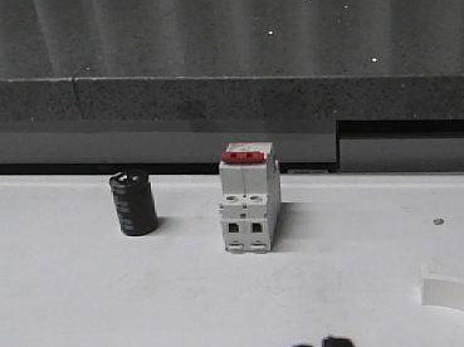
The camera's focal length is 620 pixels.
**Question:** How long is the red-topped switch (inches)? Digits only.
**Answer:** 3.3

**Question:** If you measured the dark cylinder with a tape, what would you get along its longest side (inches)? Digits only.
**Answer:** 2.0

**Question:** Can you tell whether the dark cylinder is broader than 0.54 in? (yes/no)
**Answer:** Yes

